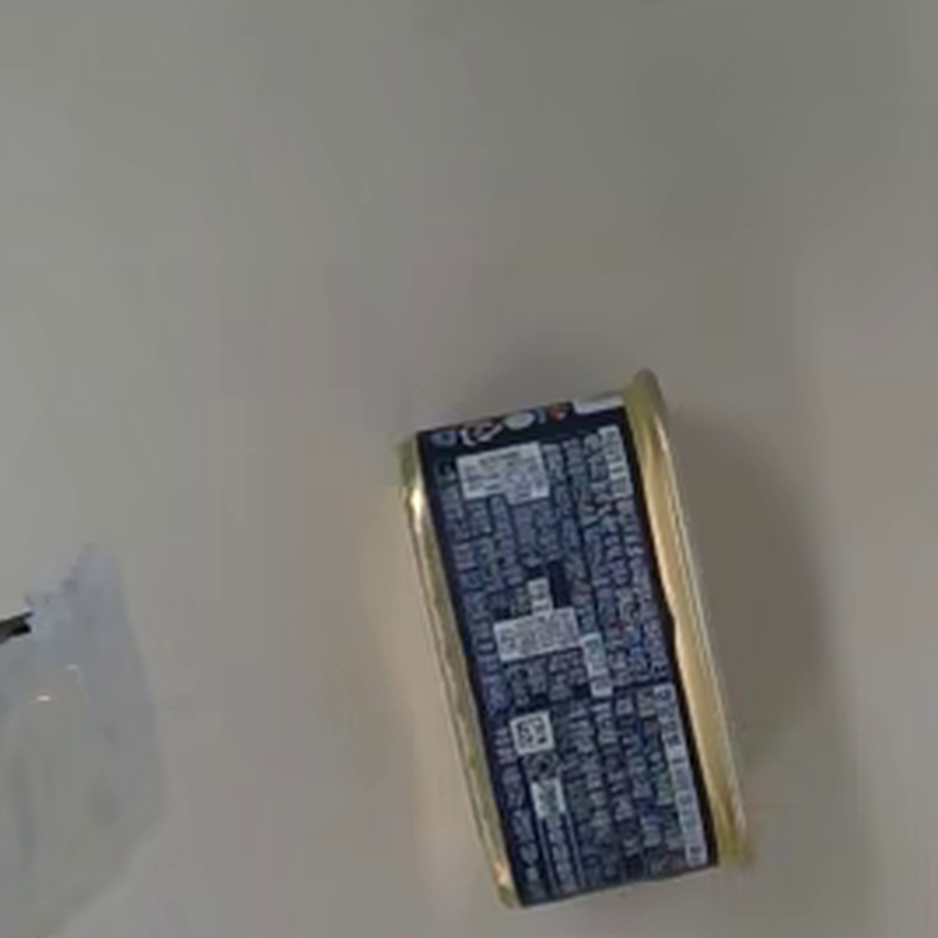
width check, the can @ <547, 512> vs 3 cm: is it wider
Yes.
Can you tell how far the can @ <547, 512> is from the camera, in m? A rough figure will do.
0.25 m.
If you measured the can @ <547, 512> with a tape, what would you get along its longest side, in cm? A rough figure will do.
9 cm.
